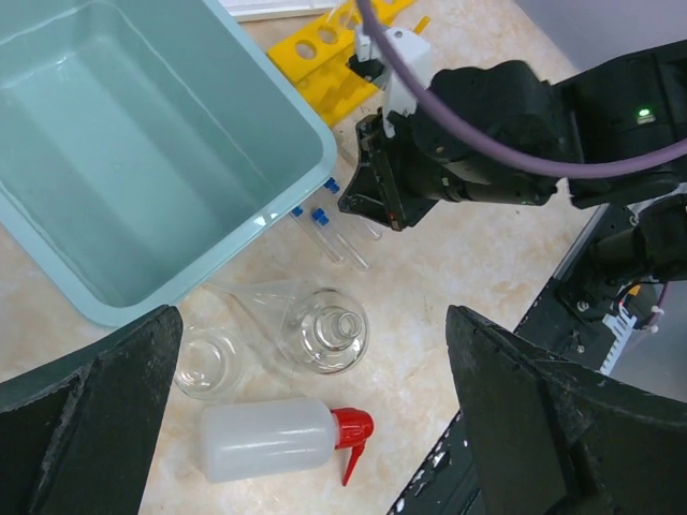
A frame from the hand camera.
Left or right: which direction should I push the teal bin at (108, 113) to widen its gap from the photo's centre line?
Left.
To hold on to the teal bin at (108, 113) for as long as possible while panning, which way should the camera go, right or left?
Left.
